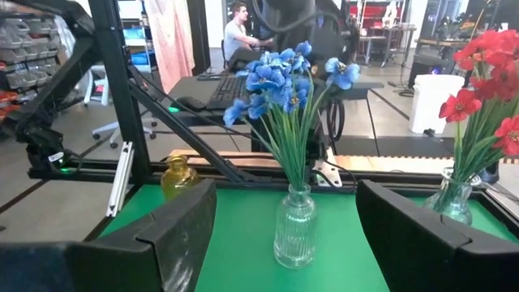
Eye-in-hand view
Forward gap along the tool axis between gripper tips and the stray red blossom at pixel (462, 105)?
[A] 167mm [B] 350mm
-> A
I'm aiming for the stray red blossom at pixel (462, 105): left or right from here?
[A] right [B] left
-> A
